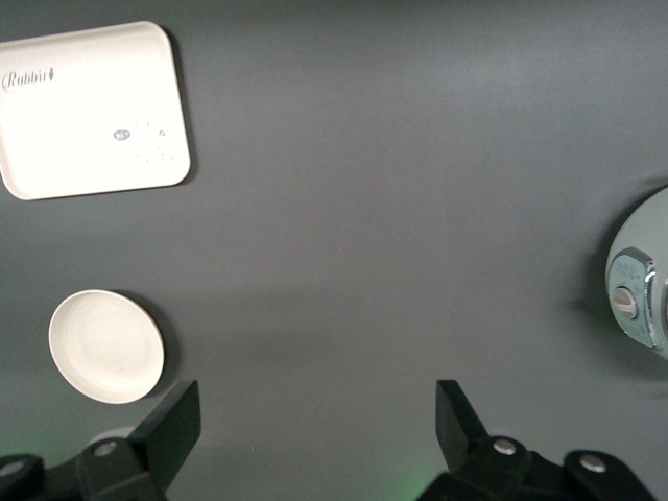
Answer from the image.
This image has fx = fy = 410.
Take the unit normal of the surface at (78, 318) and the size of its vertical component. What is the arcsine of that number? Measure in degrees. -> about 72°
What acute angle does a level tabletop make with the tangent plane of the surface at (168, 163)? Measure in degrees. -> about 2°
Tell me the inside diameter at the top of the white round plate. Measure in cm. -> about 18.1 cm
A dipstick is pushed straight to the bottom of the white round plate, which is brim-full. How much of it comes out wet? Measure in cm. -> about 1.9 cm
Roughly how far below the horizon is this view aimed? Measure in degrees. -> about 76°
